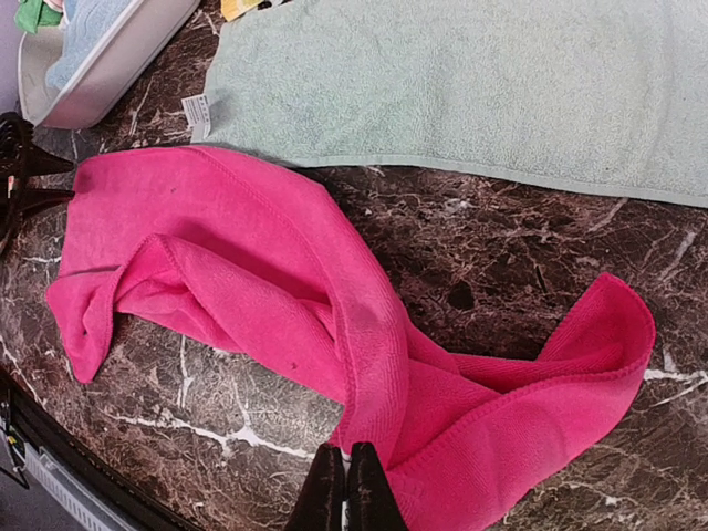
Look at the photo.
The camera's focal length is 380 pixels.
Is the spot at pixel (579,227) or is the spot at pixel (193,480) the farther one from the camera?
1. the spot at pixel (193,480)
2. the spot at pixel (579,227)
1.
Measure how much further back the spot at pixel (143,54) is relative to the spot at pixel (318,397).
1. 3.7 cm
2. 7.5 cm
2.
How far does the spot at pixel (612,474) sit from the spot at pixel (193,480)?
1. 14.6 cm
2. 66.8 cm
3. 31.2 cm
3.
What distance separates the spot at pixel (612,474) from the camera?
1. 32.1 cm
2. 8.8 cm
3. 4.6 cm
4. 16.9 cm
4.
